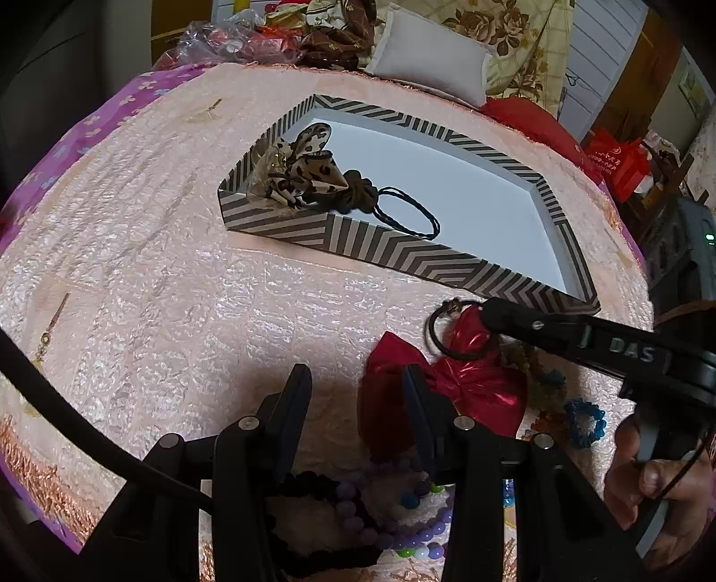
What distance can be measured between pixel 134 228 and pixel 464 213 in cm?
30.5

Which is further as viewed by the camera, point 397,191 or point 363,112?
point 363,112

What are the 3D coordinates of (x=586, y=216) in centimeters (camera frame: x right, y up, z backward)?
(43.7, 16.1, -37.3)

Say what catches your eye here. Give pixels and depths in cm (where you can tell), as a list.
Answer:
- striped tray (403, 258): 17.9 cm
- purple bead bracelet (351, 508)
- leopard-print bow hair tie (309, 173)
- bench (179, 278): 15.6 cm
- red bow hair tie (475, 381)

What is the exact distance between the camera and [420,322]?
17.7 centimetres

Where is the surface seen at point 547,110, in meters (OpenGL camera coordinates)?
(0.728, 0.732, -0.679)

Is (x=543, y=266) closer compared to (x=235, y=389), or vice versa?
(x=235, y=389)

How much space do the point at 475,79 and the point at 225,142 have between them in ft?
2.83

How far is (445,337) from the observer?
175 mm

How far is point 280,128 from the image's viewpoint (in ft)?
0.72

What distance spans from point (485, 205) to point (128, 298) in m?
0.34

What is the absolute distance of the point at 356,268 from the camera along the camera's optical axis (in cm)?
18.8

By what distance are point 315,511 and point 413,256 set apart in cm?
16.1

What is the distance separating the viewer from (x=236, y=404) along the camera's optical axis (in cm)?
12.8

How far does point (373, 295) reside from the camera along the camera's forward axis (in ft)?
0.59

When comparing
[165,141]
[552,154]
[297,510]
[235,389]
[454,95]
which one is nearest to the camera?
[297,510]

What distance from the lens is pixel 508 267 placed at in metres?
0.23

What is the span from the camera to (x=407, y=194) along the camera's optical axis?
243 millimetres
